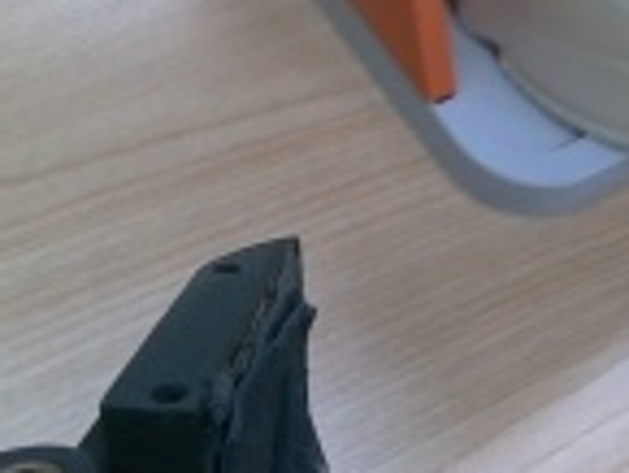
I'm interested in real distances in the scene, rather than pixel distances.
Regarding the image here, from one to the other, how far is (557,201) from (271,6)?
0.268 ft

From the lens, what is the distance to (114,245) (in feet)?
0.632

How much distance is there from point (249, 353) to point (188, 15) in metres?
0.155

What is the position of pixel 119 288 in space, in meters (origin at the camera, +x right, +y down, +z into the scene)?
(-0.037, 0.010, 0.188)

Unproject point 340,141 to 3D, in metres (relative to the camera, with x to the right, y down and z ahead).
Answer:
(0.006, -0.021, 0.210)

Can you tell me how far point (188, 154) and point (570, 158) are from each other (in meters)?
0.081

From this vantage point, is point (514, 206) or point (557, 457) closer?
point (557, 457)

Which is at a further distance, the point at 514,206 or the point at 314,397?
the point at 514,206

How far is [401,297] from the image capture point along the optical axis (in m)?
0.191

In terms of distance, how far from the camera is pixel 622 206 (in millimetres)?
207

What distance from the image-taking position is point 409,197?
8.03 inches

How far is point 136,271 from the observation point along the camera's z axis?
0.190m

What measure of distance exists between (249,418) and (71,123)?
0.140 m

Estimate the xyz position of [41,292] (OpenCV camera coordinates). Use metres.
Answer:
(-0.051, 0.011, 0.187)

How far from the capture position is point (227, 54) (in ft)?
0.718

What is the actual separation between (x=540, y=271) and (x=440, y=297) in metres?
0.023

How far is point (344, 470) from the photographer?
0.567 feet

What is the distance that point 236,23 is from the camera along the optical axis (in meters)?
0.223

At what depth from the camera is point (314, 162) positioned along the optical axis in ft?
0.676

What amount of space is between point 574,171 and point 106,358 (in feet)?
0.334
